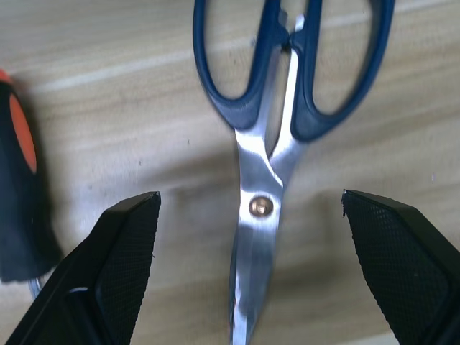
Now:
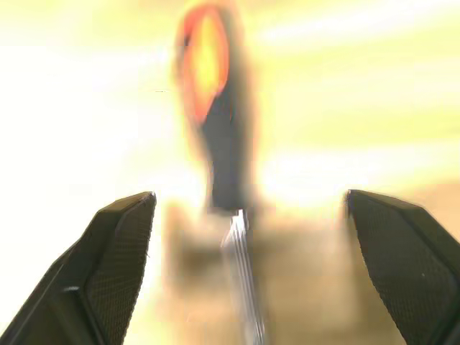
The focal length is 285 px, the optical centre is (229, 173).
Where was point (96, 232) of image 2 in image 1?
on the gripper
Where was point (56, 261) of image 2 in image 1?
on the gripper
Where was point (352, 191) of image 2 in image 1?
on the gripper
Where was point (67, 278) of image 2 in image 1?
on the gripper
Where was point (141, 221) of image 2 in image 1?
on the gripper
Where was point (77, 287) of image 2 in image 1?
on the gripper
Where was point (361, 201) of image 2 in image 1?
on the gripper
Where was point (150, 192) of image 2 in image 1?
on the gripper
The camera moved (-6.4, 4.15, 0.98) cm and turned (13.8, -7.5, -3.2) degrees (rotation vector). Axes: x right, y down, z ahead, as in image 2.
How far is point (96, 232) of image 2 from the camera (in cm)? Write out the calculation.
Match in image 1: it moves with the camera, so can't triangulate
Depth by eye: about 6.8 cm
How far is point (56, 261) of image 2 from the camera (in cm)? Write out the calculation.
Match in image 1: it moves with the camera, so can't triangulate
Depth by eye: about 6.3 cm
